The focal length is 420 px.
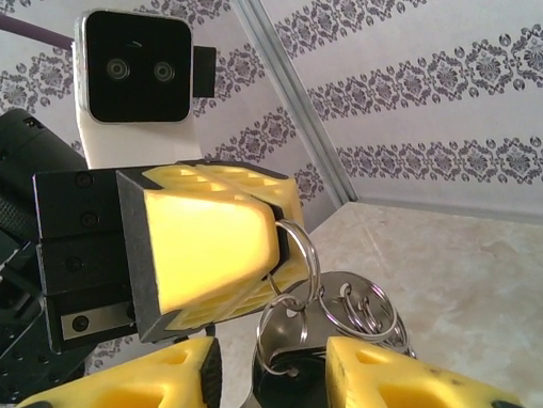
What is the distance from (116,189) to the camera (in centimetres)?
15.9

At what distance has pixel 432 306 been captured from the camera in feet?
1.662

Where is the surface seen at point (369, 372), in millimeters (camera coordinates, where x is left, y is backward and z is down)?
(-17, -73, 29)

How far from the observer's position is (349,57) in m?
0.679

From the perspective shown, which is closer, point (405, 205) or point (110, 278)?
point (110, 278)

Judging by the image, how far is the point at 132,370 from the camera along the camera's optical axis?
0.244 ft

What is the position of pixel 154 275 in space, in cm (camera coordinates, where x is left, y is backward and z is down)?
(3.2, -11.6, 2.0)

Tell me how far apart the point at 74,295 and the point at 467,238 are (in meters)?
0.548

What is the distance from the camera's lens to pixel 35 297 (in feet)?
0.787

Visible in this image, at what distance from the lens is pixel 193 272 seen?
0.358 feet

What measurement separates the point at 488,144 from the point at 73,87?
24.71 inches

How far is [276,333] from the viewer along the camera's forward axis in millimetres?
112

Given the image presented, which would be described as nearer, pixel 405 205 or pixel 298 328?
pixel 298 328

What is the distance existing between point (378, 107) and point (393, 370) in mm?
670

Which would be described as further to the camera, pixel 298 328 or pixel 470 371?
pixel 470 371

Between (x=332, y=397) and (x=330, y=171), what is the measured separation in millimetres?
818

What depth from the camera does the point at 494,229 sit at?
56.9 cm
